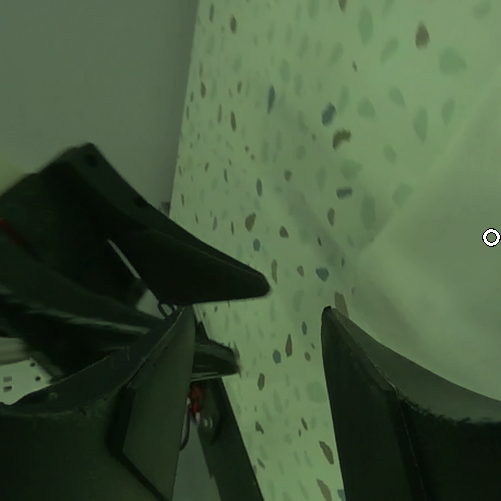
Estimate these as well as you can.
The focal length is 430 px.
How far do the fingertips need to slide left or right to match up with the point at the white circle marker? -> Right: 0.096 m
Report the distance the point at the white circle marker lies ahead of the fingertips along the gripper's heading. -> 0.039 m
